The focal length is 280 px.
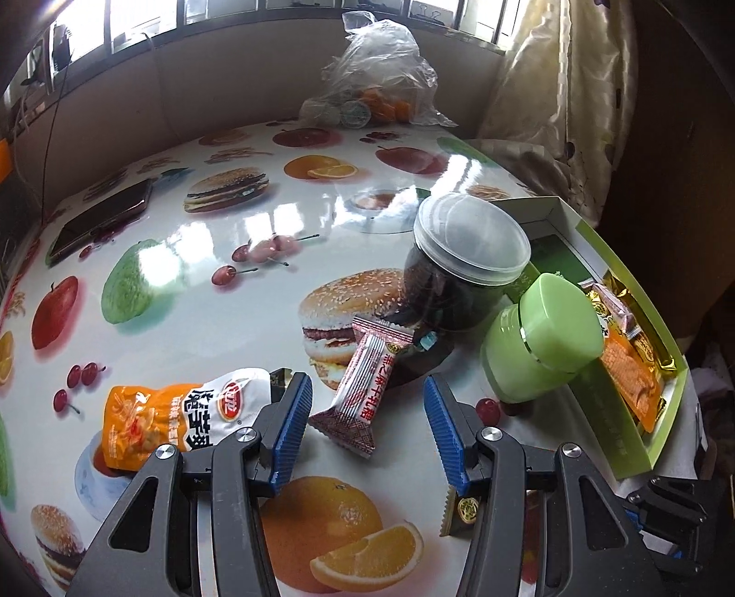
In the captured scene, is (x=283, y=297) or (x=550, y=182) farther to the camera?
(x=550, y=182)

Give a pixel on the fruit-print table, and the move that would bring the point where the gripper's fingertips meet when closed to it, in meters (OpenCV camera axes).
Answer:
(229, 256), offset (-0.103, -0.074, 0.064)

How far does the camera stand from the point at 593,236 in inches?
8.67

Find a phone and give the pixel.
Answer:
(101,225)

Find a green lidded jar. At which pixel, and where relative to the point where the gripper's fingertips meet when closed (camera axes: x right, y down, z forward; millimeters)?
(542, 340), offset (80, -21, -22)

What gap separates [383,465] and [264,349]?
3.62 inches

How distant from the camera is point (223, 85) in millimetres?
317

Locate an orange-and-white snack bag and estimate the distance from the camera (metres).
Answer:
[169,422], 0.107 metres

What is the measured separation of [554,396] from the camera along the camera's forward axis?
153 millimetres

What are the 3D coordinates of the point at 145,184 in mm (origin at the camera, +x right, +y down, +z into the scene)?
(-265, -150, 240)

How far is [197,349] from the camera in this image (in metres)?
0.150

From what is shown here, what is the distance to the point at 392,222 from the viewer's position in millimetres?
233

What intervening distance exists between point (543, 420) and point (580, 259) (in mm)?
196

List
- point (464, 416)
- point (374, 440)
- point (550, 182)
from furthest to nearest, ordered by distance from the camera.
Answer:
1. point (550, 182)
2. point (374, 440)
3. point (464, 416)

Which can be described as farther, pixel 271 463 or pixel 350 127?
pixel 350 127

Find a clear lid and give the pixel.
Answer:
[464, 271]

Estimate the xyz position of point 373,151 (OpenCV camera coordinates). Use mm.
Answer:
(11, -201, 323)

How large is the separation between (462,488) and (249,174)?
1.065 ft

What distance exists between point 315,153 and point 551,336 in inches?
12.67

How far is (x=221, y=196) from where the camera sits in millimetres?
242

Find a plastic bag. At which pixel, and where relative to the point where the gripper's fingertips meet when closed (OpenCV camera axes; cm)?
[381, 77], offset (2.3, -37.3, 18.1)

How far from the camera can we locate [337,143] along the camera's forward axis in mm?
332

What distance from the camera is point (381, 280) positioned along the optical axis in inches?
7.65
